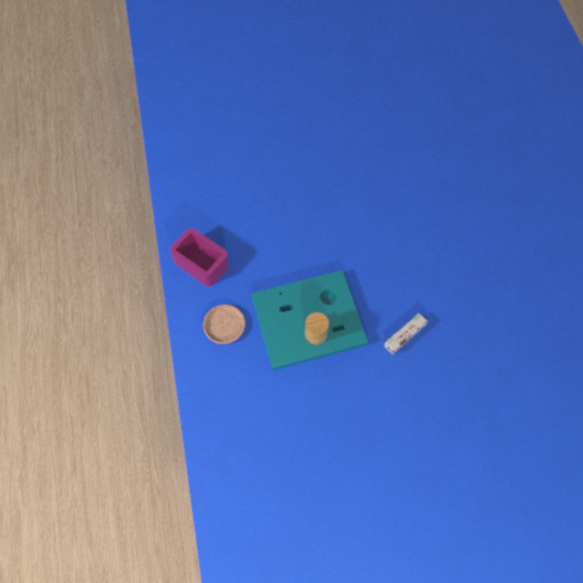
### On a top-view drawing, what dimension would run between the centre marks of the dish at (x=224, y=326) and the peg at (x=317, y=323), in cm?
14.5

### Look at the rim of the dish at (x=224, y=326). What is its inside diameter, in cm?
6.1

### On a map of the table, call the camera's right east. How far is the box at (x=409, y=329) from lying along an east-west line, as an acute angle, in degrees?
41

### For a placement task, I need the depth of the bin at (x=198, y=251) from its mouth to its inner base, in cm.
3.1

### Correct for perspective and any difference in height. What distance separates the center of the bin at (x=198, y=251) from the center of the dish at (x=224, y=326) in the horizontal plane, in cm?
12.0

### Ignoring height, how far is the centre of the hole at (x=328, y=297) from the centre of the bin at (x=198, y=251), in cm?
21.8

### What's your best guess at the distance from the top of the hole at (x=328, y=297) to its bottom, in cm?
1.0

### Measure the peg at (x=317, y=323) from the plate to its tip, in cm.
4.4

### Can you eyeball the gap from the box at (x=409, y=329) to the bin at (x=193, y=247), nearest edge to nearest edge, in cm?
28.2

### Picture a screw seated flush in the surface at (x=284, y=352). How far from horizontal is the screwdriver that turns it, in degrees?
90

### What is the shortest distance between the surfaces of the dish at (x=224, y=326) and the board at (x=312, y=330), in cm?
2.1

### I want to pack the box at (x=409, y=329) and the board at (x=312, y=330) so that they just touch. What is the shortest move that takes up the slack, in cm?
2.6

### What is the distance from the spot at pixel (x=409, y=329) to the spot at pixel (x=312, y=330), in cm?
15.8

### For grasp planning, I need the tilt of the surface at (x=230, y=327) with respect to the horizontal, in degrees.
0

